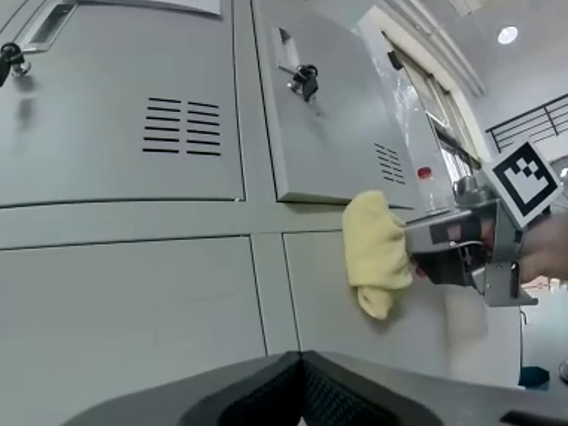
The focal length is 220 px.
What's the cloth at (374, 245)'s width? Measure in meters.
0.062 m
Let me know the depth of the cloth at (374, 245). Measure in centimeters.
21.4 cm
